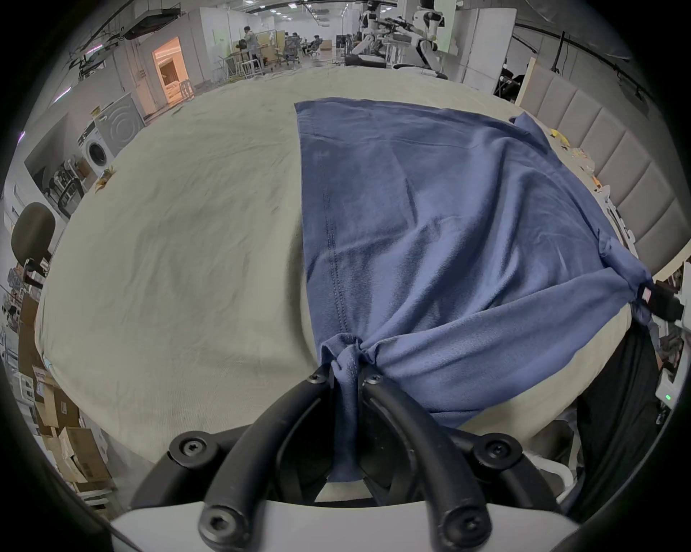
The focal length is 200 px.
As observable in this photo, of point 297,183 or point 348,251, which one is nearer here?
point 348,251

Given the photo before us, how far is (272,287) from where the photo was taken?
5.06 inches

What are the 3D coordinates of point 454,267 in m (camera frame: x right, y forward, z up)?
(0.072, 0.123, 0.006)

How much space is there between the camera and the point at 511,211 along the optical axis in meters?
0.142

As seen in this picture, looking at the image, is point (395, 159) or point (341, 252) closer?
point (341, 252)

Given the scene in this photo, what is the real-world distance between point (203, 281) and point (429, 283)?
0.514ft

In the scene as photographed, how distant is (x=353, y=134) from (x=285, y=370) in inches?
9.07

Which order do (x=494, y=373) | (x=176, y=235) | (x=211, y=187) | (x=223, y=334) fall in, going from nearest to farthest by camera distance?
(x=494, y=373)
(x=223, y=334)
(x=176, y=235)
(x=211, y=187)

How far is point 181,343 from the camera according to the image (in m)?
0.113

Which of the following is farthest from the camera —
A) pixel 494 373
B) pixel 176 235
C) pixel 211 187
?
pixel 211 187

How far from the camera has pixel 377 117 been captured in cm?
21.1

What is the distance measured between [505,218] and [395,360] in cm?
15.8

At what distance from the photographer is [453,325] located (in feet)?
0.331

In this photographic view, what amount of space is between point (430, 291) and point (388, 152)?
147 millimetres

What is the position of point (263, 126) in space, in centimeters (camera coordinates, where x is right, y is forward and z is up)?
(-11.5, 22.1, 21.1)

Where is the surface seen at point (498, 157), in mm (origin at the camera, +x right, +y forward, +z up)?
(186, 175, 145)

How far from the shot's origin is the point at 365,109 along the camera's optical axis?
0.219 metres

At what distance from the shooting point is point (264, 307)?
4.91 inches

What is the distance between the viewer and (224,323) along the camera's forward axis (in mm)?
120

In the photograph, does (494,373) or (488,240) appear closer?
(494,373)

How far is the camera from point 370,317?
0.379 feet

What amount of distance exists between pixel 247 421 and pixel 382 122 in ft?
1.053

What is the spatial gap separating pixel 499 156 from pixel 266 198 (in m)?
0.271
